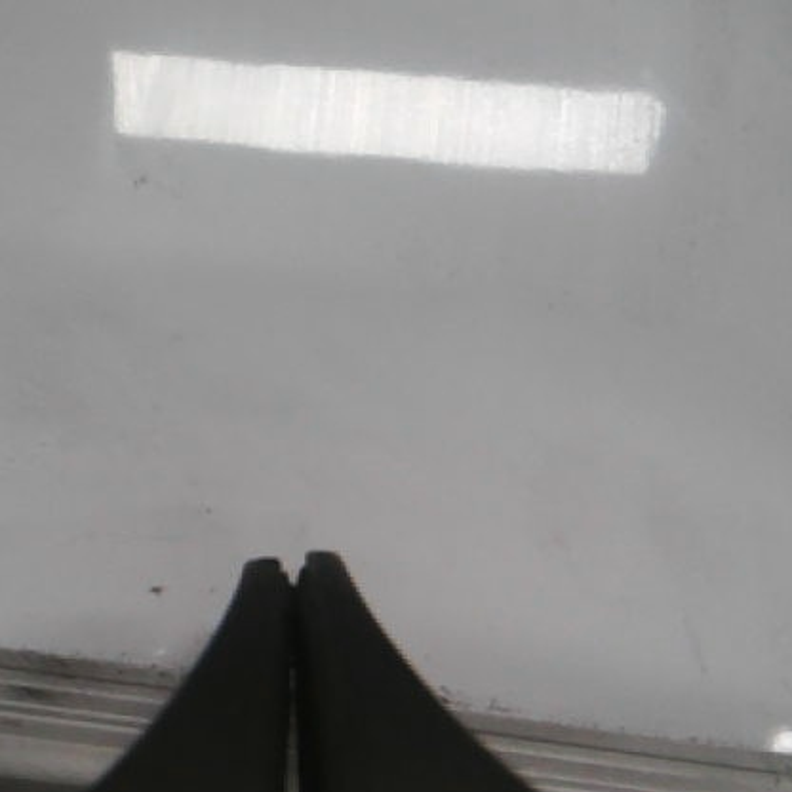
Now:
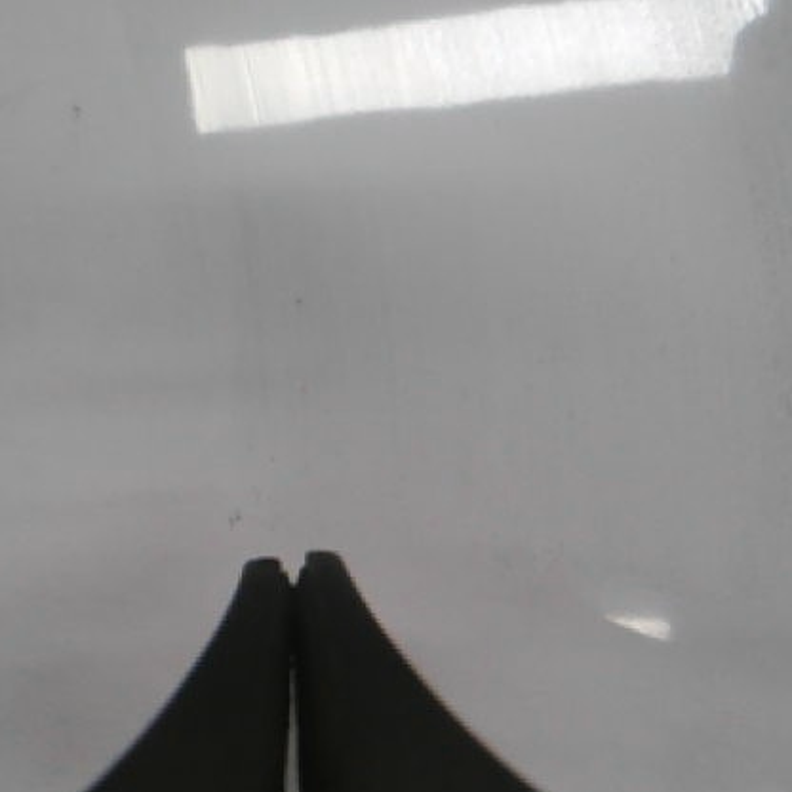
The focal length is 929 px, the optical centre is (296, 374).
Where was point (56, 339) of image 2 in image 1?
out of view
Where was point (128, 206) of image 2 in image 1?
out of view
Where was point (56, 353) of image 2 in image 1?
out of view
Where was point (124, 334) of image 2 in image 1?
out of view
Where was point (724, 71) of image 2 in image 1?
out of view
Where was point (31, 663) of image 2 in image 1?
out of view
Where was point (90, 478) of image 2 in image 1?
out of view
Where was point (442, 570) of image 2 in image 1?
[342, 265]
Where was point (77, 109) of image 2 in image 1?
out of view
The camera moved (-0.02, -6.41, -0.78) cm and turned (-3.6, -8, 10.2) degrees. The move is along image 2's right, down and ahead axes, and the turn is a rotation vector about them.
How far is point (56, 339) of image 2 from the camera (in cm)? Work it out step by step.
Match in image 1: out of view, so can't triangulate
Depth by eye: about 17.2 cm
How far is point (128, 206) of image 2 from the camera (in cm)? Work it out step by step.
Match in image 1: out of view, so can't triangulate
Depth by eye: about 17.2 cm
